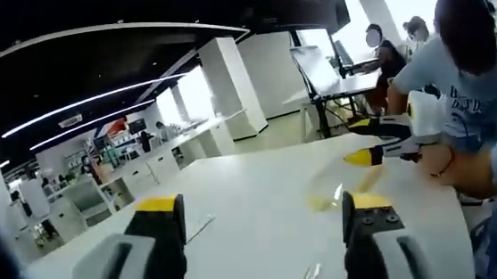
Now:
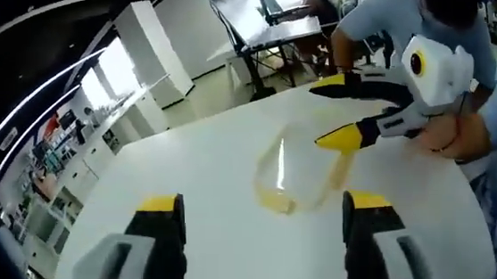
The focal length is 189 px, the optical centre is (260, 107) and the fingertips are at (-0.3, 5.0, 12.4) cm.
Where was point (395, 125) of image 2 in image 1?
[395, 149]
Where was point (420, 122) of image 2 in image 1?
[413, 148]
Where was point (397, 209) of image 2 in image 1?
[397, 211]
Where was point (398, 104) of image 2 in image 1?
[401, 138]
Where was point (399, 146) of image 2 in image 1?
[410, 172]
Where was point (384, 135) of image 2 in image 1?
[386, 156]
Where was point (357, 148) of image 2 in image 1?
[369, 165]
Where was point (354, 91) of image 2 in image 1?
[374, 130]
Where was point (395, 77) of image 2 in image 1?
[401, 121]
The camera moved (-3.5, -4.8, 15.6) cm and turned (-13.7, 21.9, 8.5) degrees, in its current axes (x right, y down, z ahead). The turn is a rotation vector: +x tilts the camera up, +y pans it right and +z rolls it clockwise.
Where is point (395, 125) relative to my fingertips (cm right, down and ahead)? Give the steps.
Same point in image 1: (395, 149)
Lens distortion: too large to triangulate
Depth ≈ 16.5 cm
Right of the camera ≈ 14.5 cm
Down from the camera ≈ 1.9 cm
Offset = (right, down, depth) - fingertips = (14.5, 1.9, 16.5) - (-0.3, 5.0, 12.4) = (14.8, -3.1, 4.1) cm
Between the fingers? no
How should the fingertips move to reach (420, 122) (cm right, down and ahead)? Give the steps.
Same point in image 1: (413, 148)
Lens distortion: significant, but it mostly cancels in the depth
With the camera's turn undone = (413, 148) rotated by (13.7, -21.9, -8.5) degrees = (318, 85)
Parallax in x = 318 - 420 = -102 px
Pixels from centre = 318 - 260 = 58 px
Depth = (focal length * move right - pixels from centre * move ahead) / parallax = (189 * (-3.5) - 58 * 15.6) / (-102) = (-661.5 - 904.8) / (-102) = -1566.3 / (-102) = 15.4 cm
Right of the camera ≈ 17.9 cm
Down from the camera ≈ 1.7 cm
Offset = (right, down, depth) - fingertips = (17.9, 1.7, 15.4) - (-0.3, 5.0, 12.4) = (18.2, -3.3, 3.0) cm
Between the fingers? no
